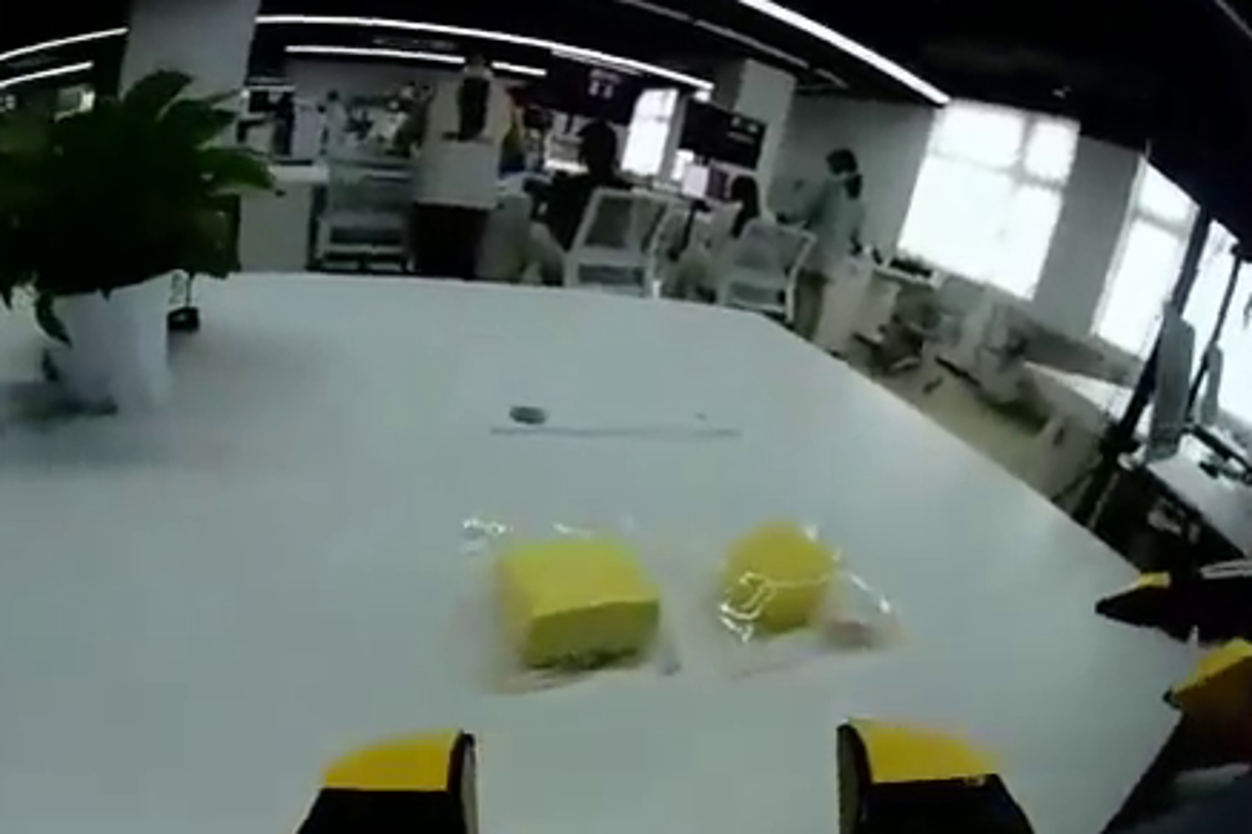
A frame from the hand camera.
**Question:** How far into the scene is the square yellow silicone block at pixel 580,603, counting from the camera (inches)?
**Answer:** The camera is 13.3 inches from the square yellow silicone block at pixel 580,603.

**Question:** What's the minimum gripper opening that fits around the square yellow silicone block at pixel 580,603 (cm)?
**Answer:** I'd estimate 9.1 centimeters.

